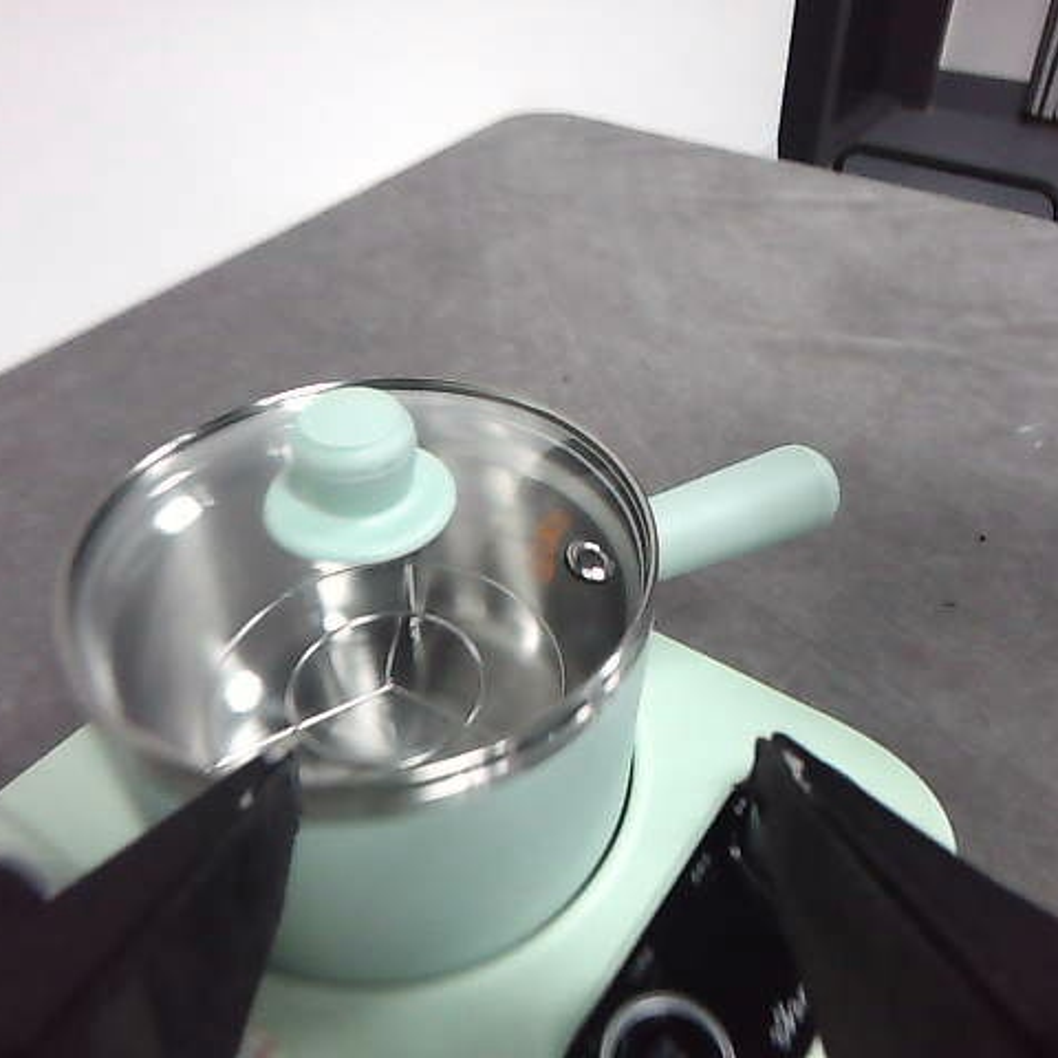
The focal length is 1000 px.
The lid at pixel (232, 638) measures 10.3cm across.
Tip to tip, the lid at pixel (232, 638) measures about 15.4cm.
